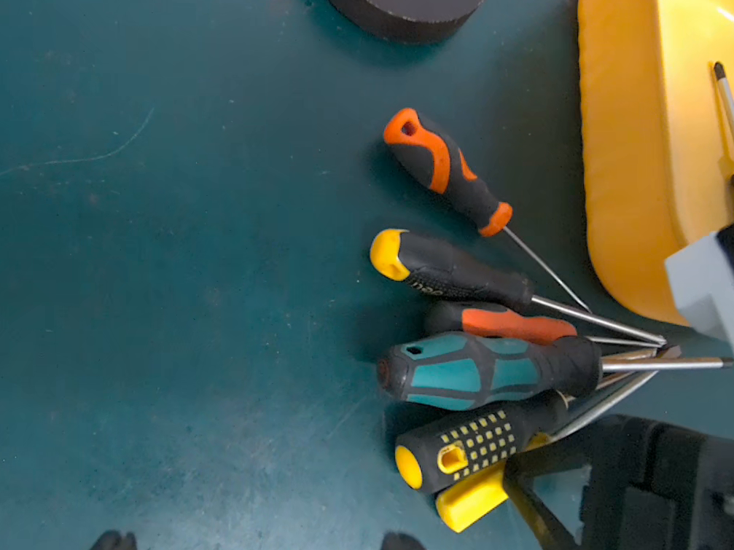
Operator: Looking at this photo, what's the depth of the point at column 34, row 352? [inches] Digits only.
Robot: 7
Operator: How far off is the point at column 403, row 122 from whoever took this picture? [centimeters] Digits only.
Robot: 27
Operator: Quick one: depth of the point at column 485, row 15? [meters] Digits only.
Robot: 0.33
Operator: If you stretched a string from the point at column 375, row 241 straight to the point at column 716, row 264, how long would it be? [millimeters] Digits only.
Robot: 129
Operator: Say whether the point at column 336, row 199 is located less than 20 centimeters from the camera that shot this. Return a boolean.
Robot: False
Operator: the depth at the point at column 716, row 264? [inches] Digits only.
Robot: 8
